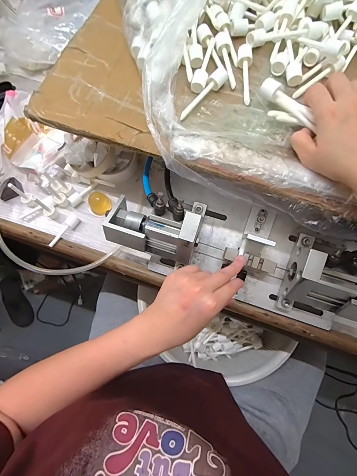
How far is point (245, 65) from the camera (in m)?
0.32
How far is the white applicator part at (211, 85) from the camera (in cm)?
32.7
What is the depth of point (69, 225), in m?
0.43
